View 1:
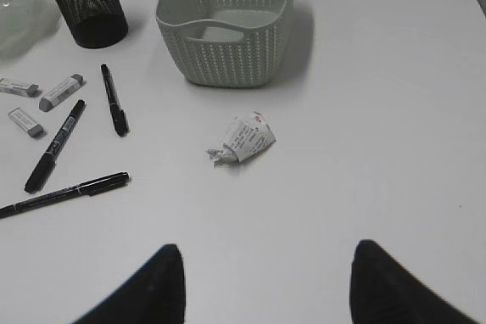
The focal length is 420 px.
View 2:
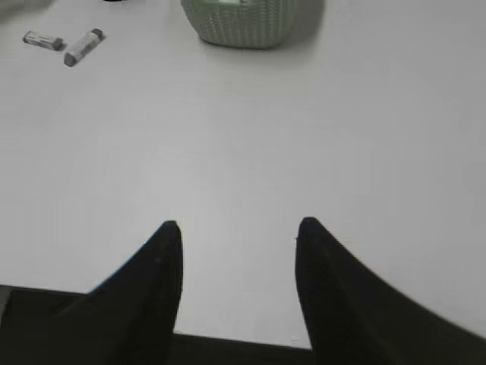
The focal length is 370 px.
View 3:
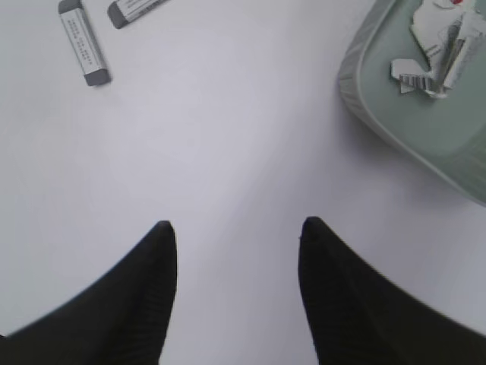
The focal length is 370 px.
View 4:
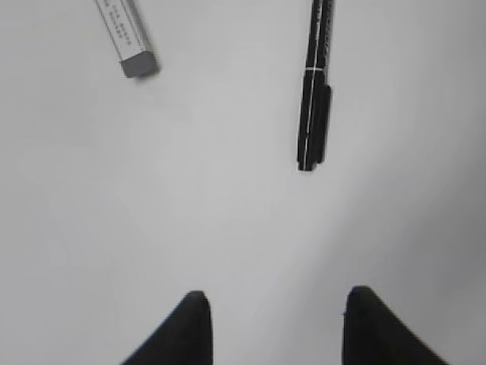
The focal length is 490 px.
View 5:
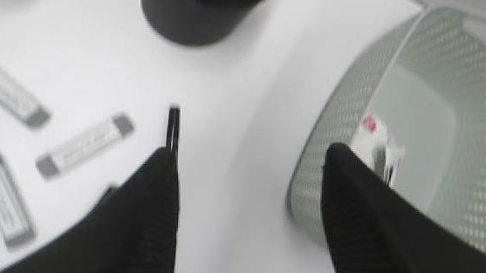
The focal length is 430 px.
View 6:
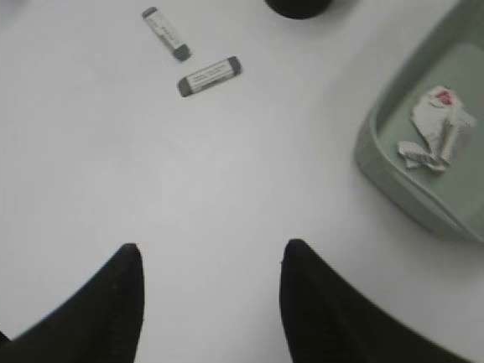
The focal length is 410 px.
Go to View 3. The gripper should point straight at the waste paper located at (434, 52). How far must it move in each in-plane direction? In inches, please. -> 5.7 inches to the right, 1.4 inches up
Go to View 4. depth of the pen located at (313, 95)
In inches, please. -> 9.3 inches
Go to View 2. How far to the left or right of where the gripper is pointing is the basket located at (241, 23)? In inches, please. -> 0.3 inches to the right
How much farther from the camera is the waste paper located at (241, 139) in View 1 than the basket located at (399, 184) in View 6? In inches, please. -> 4.4 inches
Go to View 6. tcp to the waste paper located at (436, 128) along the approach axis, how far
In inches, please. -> 10.3 inches
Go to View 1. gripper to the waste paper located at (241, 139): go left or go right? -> Left
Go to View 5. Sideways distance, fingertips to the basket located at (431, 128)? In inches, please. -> 6.4 inches to the right
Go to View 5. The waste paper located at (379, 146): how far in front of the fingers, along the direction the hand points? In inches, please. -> 7.7 inches
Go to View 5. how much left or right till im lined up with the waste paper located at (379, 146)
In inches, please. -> 4.2 inches to the right
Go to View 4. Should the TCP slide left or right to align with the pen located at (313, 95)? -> Right
